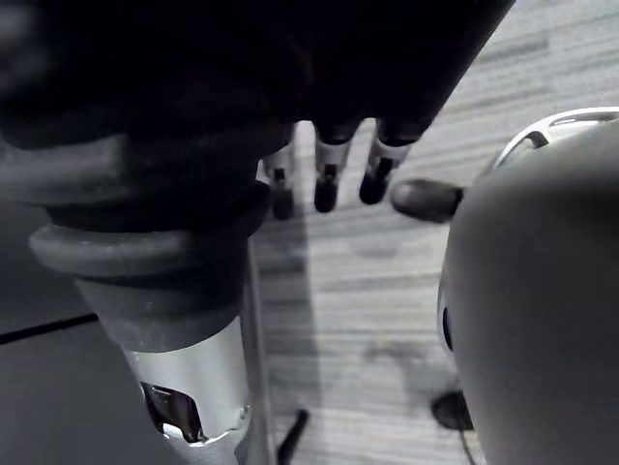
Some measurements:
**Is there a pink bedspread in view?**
nope

